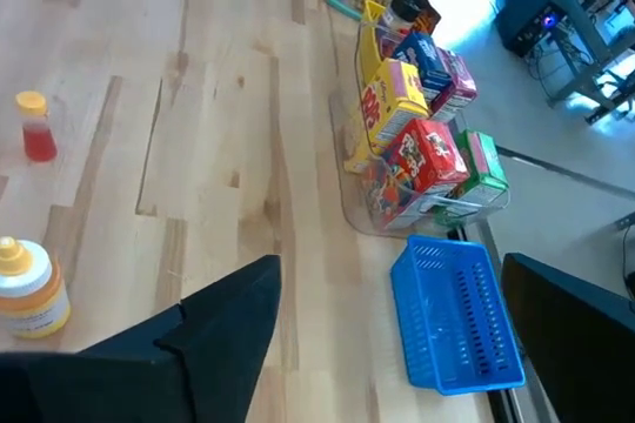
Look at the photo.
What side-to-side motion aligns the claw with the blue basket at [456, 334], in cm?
Right 9 centimeters.
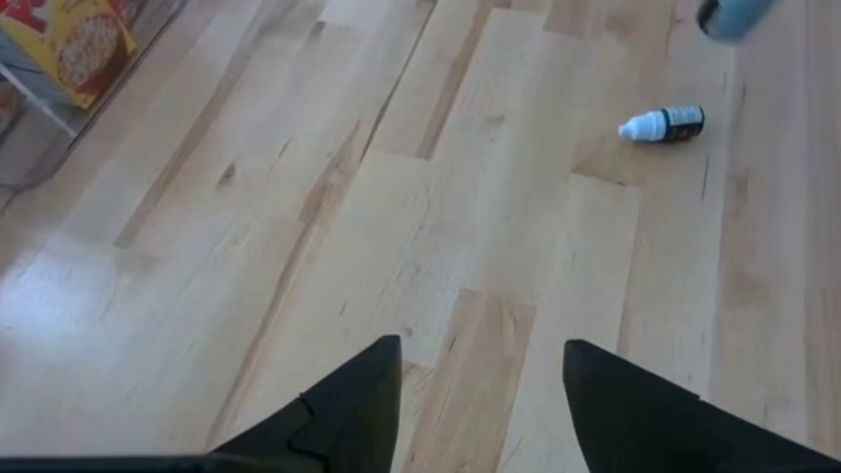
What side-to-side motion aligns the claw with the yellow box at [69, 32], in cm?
Left 26 centimeters.
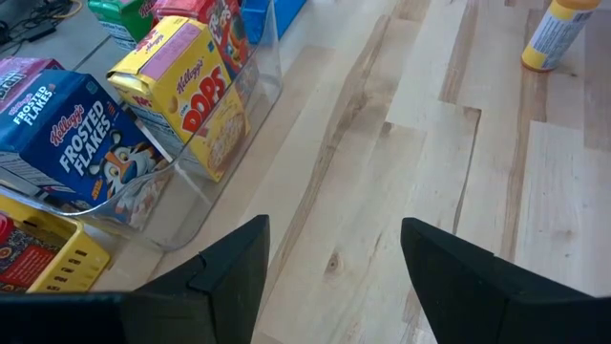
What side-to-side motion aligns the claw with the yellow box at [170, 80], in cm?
Left 11 centimeters.
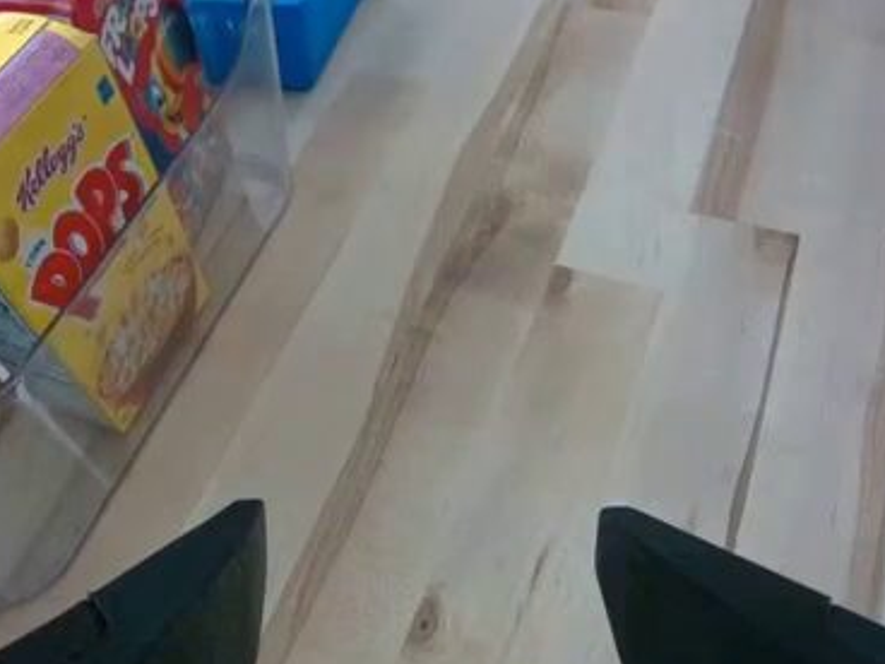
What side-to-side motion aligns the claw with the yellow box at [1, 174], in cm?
Left 11 centimeters.
